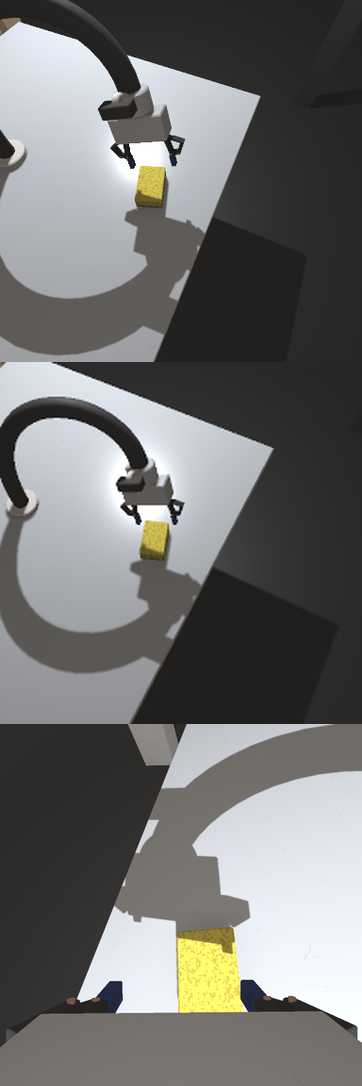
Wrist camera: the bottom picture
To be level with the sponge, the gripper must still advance 6 cm.
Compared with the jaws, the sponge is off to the right.
